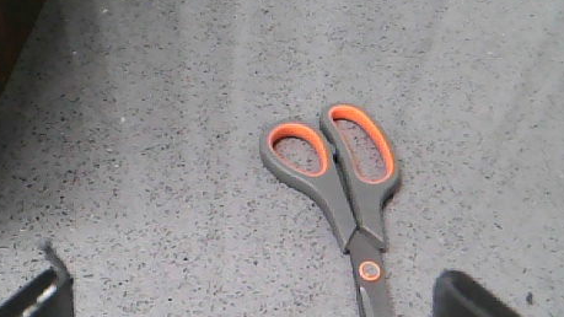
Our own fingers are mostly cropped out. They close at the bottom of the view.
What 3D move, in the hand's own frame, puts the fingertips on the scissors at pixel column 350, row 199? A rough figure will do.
You'd move 51 mm to the right, 72 mm down and 200 mm forward.

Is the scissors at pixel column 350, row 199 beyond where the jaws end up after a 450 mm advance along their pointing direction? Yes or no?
No

